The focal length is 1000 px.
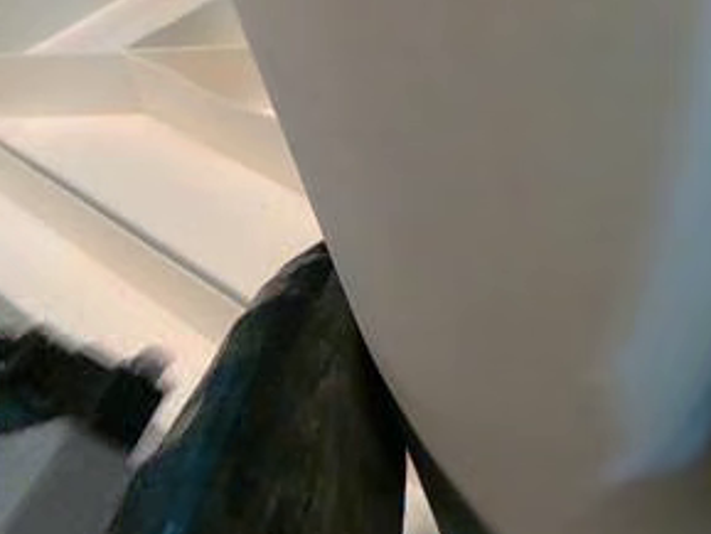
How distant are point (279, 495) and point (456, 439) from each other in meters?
0.02

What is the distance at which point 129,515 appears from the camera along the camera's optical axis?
0.07m

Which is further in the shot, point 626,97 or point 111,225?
point 111,225

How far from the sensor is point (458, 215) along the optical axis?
6.2cm

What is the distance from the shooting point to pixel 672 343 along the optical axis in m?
0.07

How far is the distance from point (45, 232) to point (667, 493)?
13.16 inches

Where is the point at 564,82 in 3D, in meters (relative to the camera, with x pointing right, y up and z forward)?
(0.012, 0.011, 0.057)

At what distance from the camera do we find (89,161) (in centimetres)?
42.3

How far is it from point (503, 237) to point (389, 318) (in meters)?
0.01

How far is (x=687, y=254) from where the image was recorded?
0.06 metres

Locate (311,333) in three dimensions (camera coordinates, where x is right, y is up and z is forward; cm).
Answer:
(-0.3, -0.5, 7.2)

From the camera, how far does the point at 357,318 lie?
0.241 feet

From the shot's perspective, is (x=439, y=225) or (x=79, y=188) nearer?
(x=439, y=225)

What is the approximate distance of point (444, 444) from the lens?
0.247 feet

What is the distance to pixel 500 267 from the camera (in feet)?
0.21

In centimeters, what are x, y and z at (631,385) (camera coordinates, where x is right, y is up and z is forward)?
(1.9, -0.8, 6.9)

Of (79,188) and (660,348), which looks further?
(79,188)

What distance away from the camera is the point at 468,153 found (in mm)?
59

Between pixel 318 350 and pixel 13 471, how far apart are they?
89mm
